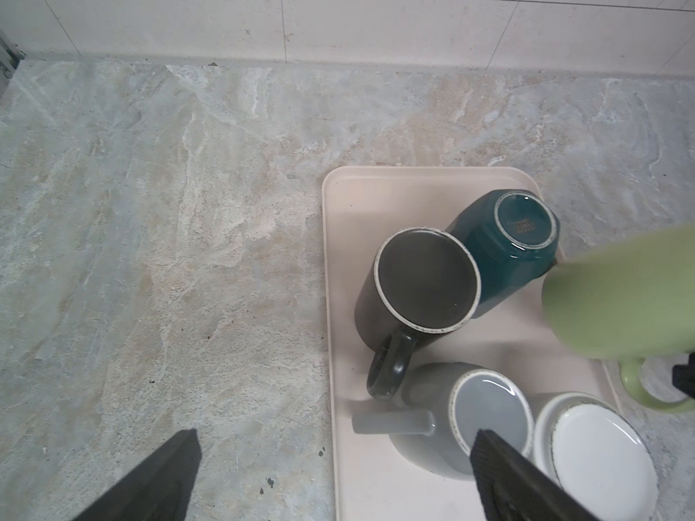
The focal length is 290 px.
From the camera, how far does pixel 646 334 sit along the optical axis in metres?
0.202

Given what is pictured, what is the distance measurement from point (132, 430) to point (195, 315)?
9.9 centimetres

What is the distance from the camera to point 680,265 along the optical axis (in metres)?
0.185

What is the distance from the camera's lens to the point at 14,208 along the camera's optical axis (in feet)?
0.996

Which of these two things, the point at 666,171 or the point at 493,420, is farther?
the point at 666,171

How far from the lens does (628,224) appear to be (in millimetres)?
373

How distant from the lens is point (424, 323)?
0.639 ft

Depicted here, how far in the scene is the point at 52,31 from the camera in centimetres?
40.4

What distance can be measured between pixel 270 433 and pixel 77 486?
15.2cm

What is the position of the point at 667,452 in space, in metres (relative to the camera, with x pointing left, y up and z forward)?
(-0.291, -0.163, 0.268)

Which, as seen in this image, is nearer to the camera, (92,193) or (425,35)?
(92,193)

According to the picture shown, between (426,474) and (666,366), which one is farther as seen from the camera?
(666,366)

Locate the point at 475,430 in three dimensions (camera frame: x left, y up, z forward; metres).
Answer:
(-0.074, -0.093, 0.168)

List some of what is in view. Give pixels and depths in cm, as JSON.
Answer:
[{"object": "black mug", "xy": [419, 283], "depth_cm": 20.7}, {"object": "green mug", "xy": [637, 293], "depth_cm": 20.1}, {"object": "grey mug", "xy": [474, 420], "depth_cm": 17.0}, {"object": "white mug", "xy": [596, 446], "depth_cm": 18.9}, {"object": "teal mug", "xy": [506, 243], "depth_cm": 21.0}]

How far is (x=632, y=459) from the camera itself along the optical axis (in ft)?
0.606

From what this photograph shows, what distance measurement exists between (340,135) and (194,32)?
26.1cm

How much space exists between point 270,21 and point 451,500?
56.7 centimetres

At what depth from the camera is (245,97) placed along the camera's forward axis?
40.1 cm
